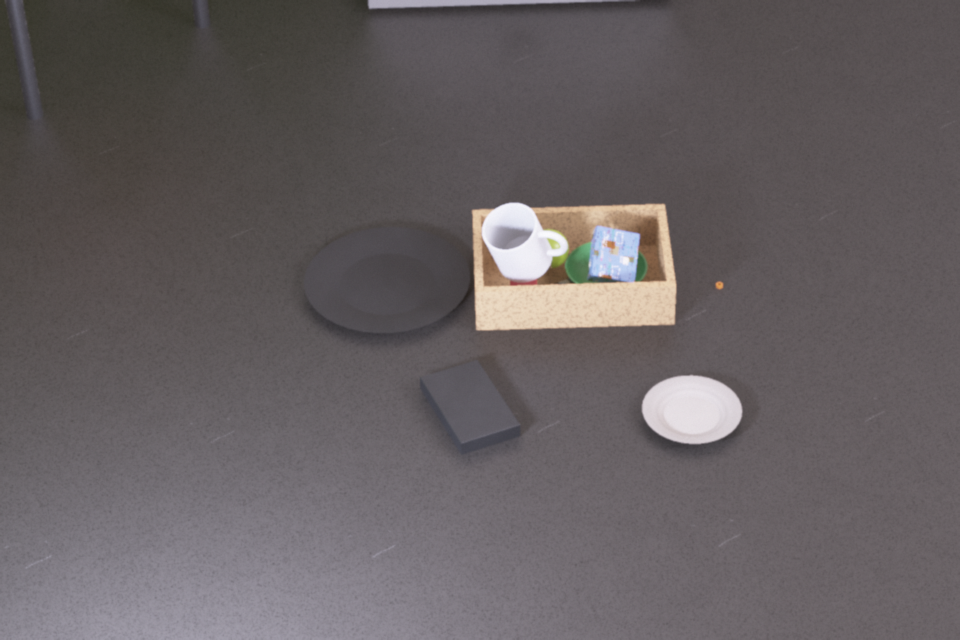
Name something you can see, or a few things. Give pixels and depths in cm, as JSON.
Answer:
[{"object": "box", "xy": [613, 256], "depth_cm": 339.8}, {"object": "mug", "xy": [520, 242], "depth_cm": 342.0}]

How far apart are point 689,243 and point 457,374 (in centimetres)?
49.0

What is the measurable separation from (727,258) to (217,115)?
0.931 metres

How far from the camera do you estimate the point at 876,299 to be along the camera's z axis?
11.206 feet

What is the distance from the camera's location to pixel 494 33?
399.2cm

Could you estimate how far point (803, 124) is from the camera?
3.763 meters

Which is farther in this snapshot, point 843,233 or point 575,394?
point 843,233

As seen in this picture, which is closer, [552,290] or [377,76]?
[552,290]

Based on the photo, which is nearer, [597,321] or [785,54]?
[597,321]

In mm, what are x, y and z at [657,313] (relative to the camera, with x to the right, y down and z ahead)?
(268, -10, 3367)

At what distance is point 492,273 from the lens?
3477 mm

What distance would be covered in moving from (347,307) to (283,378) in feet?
0.577

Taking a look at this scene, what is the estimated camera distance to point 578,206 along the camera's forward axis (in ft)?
11.830

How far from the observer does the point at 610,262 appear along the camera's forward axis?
133.60 inches

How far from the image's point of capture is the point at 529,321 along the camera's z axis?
3371 mm

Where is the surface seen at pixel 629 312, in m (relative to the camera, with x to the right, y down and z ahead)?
(0.225, -0.011, 3.364)

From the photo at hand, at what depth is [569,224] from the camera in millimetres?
3490

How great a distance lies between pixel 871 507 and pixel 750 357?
0.343m
